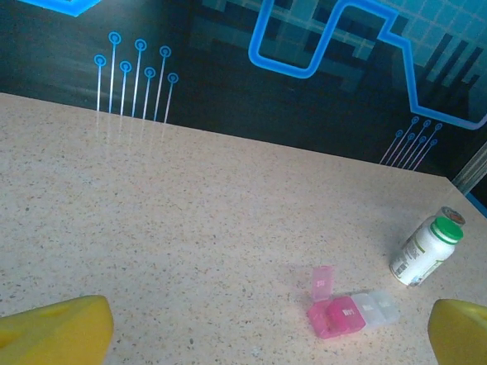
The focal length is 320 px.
Operator: If grasping right here misses the green cap seen at (443, 226), was the gripper too far to the left or right in the camera view?
Robot: left
Operator: From the middle of the image, which direction, left or right, should a sideways sweep go so that it reaches the border having never met the green cap seen at (443, 226)?
Robot: left
